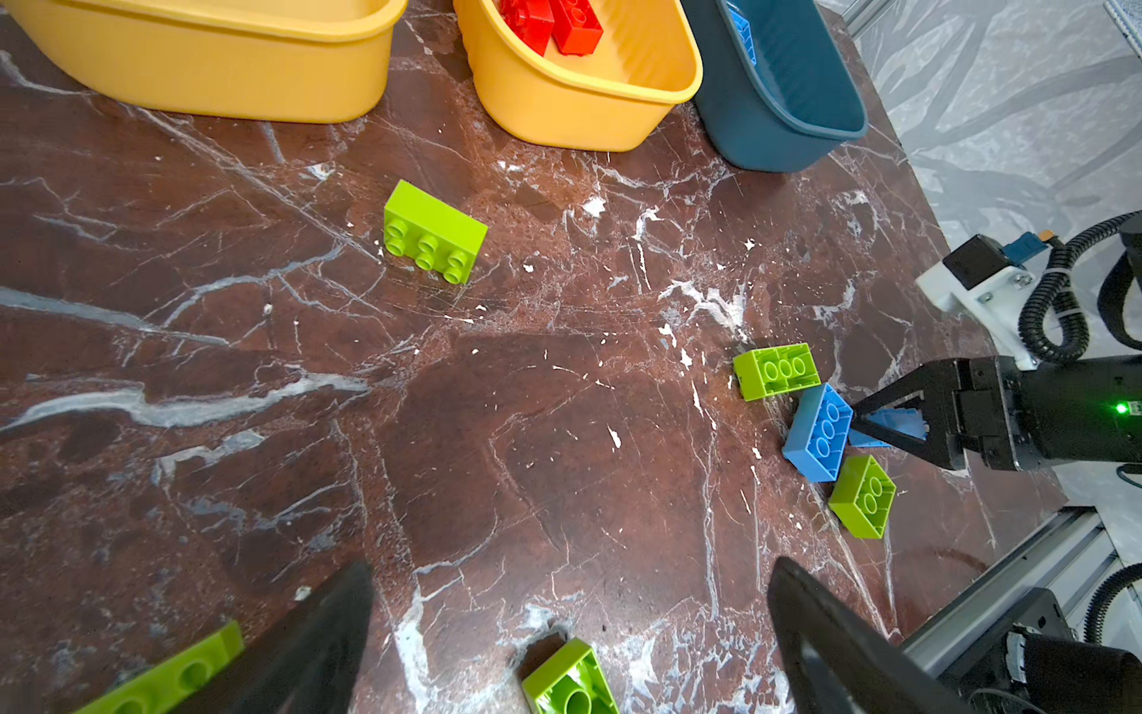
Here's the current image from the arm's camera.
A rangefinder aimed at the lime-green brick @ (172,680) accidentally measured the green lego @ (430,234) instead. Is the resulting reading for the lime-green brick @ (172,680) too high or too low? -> too high
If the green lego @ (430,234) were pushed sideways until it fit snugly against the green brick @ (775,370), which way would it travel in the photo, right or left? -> right
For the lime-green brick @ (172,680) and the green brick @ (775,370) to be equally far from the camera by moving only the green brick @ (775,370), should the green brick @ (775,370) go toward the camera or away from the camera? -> toward the camera
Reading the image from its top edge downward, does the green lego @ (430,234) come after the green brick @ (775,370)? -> no
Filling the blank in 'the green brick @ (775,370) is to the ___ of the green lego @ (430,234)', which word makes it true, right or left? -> right
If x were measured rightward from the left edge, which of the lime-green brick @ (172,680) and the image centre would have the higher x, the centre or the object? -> the centre
